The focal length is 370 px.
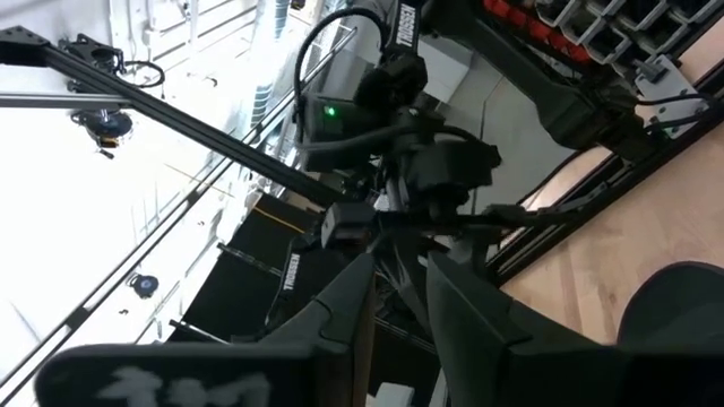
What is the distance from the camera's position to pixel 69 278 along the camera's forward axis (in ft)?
9.53

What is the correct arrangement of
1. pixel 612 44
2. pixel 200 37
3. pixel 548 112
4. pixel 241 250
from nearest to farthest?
pixel 548 112 < pixel 612 44 < pixel 241 250 < pixel 200 37

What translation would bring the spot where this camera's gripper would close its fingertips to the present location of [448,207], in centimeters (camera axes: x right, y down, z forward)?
(6.2, -1.7, 20.2)

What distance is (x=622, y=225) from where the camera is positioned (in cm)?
51.9

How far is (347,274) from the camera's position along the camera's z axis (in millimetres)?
89

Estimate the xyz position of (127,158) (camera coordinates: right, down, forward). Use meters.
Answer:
(-1.922, -0.379, 2.974)

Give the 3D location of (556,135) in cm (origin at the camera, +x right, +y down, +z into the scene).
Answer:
(26.7, -9.7, 50.3)

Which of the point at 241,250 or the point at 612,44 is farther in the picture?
the point at 241,250

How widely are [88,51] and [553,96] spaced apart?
103.95 inches

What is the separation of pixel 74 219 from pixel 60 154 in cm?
56.1

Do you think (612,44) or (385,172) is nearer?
(385,172)

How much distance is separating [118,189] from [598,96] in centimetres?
344.3

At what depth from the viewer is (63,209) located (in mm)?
2609

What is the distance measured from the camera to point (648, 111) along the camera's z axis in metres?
0.55

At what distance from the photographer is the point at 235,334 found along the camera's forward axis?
2150 millimetres

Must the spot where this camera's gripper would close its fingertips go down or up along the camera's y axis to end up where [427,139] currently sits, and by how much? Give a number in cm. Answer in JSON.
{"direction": "up", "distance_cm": 7.9}

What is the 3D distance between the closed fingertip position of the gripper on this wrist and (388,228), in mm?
189

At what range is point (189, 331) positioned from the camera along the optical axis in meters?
2.10

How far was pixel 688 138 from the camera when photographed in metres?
0.47

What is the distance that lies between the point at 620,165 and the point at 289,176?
555 millimetres

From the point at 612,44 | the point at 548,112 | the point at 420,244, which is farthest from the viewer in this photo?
the point at 612,44

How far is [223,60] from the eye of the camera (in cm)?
360.1

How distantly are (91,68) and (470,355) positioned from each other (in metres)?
0.86

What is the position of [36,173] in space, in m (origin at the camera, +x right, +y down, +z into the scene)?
(-2.084, -0.203, 2.323)

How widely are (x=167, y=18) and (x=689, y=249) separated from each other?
11.268 ft

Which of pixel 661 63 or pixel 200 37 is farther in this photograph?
pixel 200 37

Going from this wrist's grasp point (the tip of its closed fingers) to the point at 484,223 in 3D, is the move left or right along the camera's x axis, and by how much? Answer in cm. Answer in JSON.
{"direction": "right", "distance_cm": 9.8}
